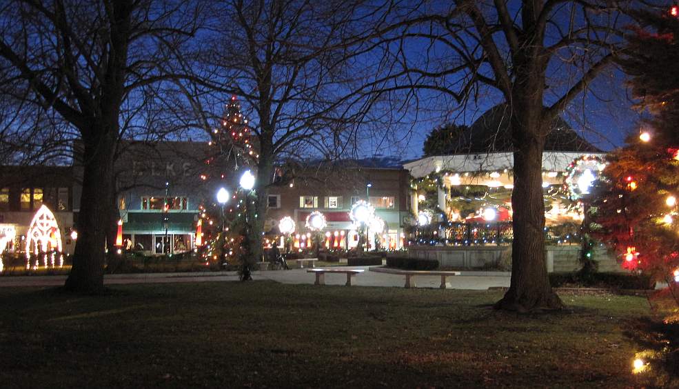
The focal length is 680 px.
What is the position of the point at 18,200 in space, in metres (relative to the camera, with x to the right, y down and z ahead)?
(-27.27, 0.50, 58.06)

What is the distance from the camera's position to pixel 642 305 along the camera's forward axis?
14.6 m

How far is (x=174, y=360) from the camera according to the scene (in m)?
8.10

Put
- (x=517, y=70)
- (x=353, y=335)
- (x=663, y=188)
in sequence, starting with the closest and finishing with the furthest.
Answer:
1. (x=663, y=188)
2. (x=353, y=335)
3. (x=517, y=70)

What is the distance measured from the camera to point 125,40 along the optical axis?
16375 mm

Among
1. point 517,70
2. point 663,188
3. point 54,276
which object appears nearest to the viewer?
point 663,188

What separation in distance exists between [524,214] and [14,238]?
46420 millimetres

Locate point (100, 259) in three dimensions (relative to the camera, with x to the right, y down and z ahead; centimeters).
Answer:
(-599, 163, 1714)

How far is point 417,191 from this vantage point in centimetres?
3303

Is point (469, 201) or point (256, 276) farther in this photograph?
point (469, 201)

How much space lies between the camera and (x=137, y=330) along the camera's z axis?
10.3 metres

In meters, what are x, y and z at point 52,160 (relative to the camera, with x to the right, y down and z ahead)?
(-11.46, -1.36, 27.28)

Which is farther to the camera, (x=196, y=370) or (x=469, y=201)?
(x=469, y=201)

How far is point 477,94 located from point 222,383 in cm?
786

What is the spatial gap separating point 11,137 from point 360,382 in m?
11.9

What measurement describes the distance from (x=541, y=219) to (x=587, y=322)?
7.81 ft

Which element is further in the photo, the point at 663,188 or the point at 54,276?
the point at 54,276

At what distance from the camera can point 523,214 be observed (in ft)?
42.6

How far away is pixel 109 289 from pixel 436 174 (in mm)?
16150

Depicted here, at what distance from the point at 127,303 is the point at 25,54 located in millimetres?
5733

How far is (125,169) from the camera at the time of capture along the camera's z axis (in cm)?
3744

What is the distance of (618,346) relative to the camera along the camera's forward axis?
899 cm

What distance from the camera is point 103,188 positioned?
1708cm
